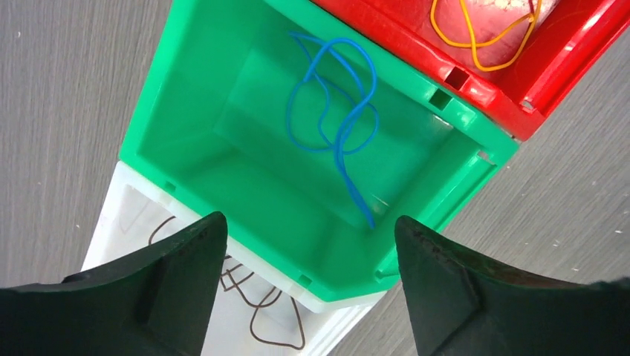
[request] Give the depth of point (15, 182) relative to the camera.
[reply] 31.5 centimeters
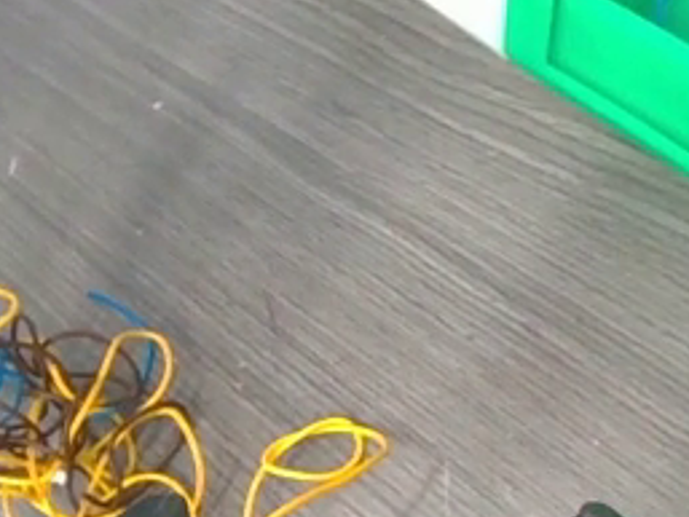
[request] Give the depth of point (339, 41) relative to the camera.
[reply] 36.8 centimeters
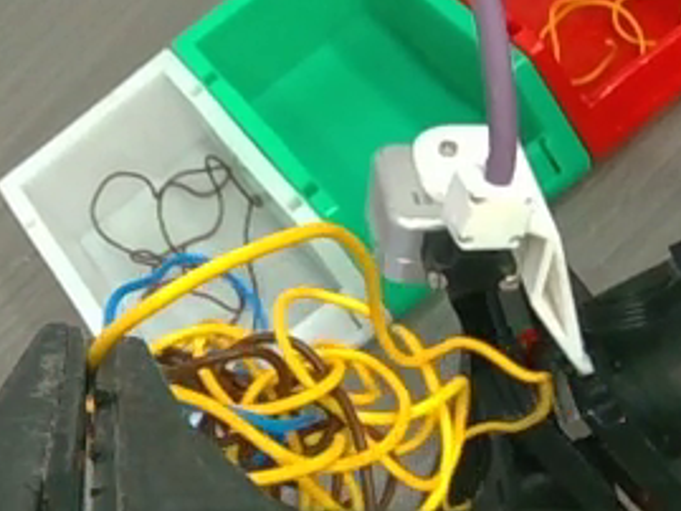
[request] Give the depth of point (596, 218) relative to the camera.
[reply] 58.2 centimeters
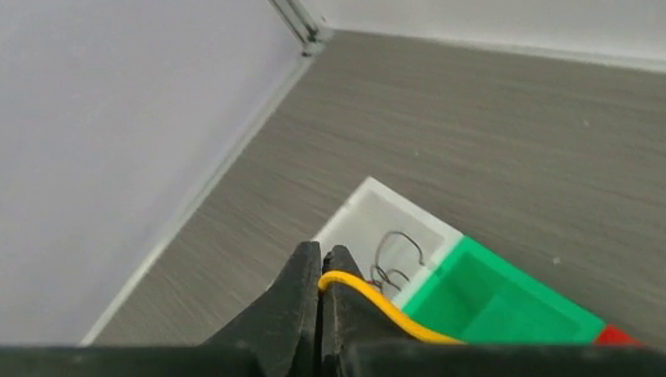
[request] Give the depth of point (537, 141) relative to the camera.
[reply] 53.8 centimeters
